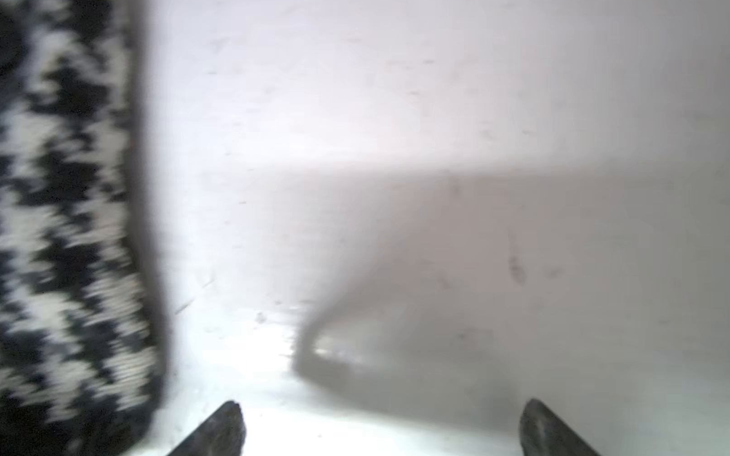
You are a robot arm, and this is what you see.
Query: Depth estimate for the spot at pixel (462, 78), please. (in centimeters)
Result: About 9.2 cm.
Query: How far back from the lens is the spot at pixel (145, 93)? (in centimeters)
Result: About 11.0 cm.
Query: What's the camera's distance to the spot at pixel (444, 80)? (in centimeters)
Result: About 9.3 cm.
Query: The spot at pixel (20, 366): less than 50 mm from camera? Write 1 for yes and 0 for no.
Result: 0
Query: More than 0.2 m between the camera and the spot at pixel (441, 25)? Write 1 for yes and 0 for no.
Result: 0
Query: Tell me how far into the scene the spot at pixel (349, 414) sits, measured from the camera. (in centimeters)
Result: About 10.7 cm.
